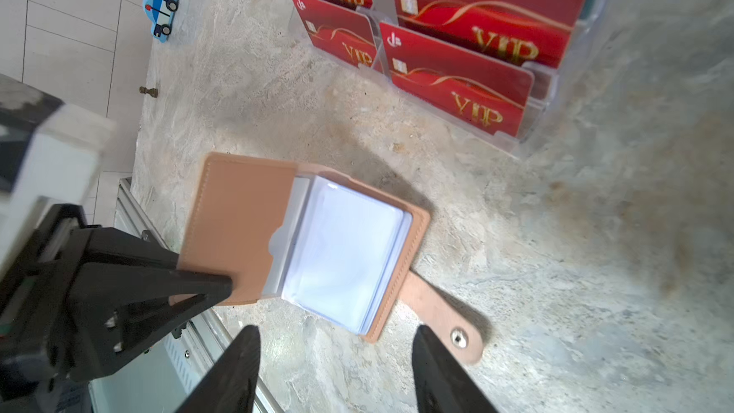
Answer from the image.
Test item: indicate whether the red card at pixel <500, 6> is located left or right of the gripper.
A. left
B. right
B
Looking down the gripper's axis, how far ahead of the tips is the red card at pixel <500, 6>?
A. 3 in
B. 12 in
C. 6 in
A
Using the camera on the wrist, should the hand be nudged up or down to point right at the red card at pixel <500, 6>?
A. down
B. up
B
